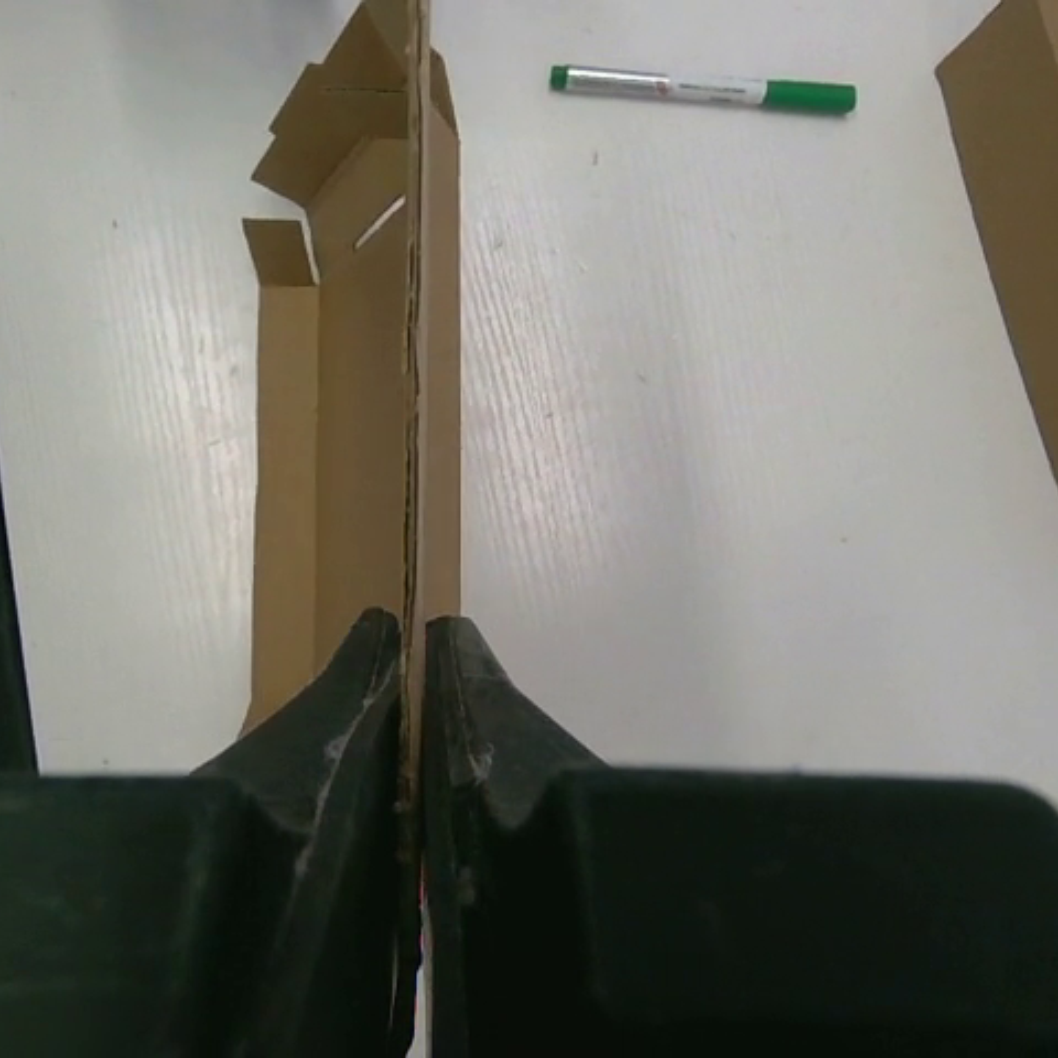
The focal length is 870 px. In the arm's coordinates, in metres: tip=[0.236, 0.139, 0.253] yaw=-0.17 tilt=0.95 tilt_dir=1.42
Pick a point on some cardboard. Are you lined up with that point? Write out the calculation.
Cardboard: at (1041, 87)
Where the gripper would land if lowered straight down: (435, 607)
Gap right in the image ≈ 0.248 m
Gap up in the image ≈ 0.215 m
Image right, in the arm's axes = (cos(yaw), sin(yaw)) = (cos(-0.17), sin(-0.17)) = (0.986, -0.169)
Image up, in the arm's axes = (-sin(yaw), cos(yaw)) = (0.169, 0.986)
Move = gap right × image right + gap up × image up = 0.248 × (0.986, -0.169) + 0.215 × (0.169, 0.986) = (0.281, 0.170) m
Goal = tip + move = (0.236, 0.139) + (0.281, 0.170) = (0.517, 0.309) m
Distance to move = √(0.281² + 0.170²) = 0.328 m
Lined up (within 0.02 m)? 0.328 ≥ 0.02, so no
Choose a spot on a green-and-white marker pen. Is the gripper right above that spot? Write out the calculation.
Green-and-white marker pen: at (816, 98)
Where the gripper would land if lowered straight down: (435, 607)
Gap right in the image ≈ 0.175 m
Gap up in the image ≈ 0.235 m
Image right, in the arm's axes = (cos(yaw), sin(yaw)) = (cos(-0.17), sin(-0.17)) = (0.986, -0.169)
Image up, in the arm's axes = (-sin(yaw), cos(yaw)) = (0.169, 0.986)
Move = gap right × image right + gap up × image up = 0.175 × (0.986, -0.169) + 0.235 × (0.169, 0.986) = (0.212, 0.202) m
Goal = tip + move = (0.236, 0.139) + (0.212, 0.202) = (0.448, 0.341) m
Distance to move = √(0.212² + 0.202²) = 0.293 m
Lined up (within 0.02 m)? 0.293 ≥ 0.02, so no
